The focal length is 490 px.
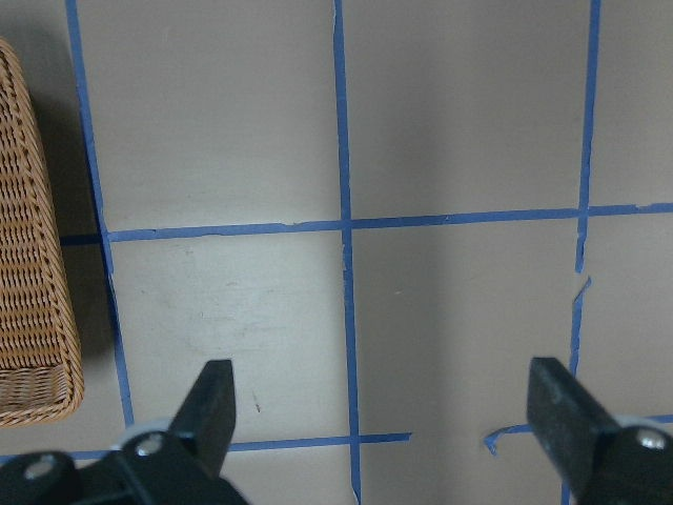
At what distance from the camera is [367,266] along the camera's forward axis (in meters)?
0.50

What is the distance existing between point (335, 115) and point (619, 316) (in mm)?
363

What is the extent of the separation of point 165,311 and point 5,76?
0.24 m

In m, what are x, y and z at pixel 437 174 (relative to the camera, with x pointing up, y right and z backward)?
(0.075, 0.091, -0.481)

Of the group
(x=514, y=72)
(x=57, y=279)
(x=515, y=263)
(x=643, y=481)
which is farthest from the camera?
(x=515, y=263)

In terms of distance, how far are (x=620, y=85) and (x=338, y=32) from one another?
0.903ft

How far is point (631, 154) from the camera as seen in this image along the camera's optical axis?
1.591 feet

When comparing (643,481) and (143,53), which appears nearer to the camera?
(643,481)

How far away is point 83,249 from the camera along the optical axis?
483 millimetres

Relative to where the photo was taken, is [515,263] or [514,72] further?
[515,263]

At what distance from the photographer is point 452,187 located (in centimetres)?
48.5

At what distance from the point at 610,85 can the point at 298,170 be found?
0.31m

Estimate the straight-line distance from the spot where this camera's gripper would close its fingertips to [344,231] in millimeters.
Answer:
336

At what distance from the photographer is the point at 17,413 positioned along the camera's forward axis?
44.4 centimetres

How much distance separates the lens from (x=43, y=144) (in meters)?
0.46

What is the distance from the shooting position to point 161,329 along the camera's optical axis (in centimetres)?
50.3

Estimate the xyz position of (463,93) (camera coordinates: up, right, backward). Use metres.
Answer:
(0.150, 0.112, -0.467)

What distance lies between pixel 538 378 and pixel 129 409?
494mm

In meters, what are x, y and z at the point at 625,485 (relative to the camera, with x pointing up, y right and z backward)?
(-0.039, 0.047, -0.081)

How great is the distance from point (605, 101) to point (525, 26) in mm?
107

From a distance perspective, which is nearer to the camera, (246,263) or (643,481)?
(643,481)

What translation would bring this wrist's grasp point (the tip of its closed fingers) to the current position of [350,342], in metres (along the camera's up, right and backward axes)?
(-0.057, -0.006, -0.355)

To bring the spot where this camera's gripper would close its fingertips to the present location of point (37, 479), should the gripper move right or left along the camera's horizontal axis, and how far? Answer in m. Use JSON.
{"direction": "left", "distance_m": 0.067}

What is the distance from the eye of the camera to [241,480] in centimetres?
54.2

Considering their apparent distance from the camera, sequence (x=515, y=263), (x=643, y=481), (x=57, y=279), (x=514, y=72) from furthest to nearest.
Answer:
(x=515, y=263) → (x=514, y=72) → (x=57, y=279) → (x=643, y=481)

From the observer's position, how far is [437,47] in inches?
18.00

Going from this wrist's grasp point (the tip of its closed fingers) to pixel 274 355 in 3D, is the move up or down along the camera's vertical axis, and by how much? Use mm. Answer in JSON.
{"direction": "down", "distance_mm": 70}
